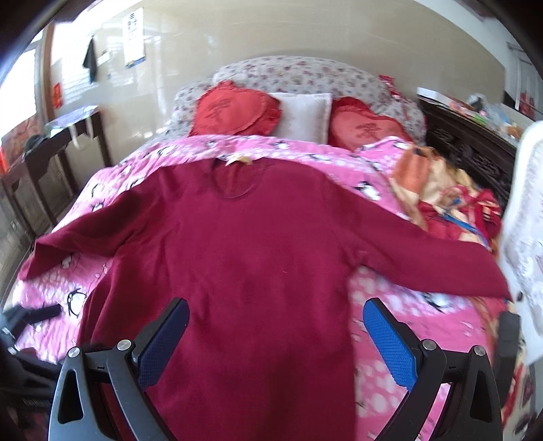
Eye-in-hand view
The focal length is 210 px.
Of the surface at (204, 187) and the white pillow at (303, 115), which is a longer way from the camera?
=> The white pillow at (303, 115)
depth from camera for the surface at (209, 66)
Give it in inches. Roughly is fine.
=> 35 in
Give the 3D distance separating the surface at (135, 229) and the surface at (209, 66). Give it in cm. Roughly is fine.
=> 119 cm
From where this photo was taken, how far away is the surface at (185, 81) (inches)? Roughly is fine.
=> 38 in
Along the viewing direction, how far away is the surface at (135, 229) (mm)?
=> 304 mm
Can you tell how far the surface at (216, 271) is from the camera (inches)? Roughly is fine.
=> 10 in
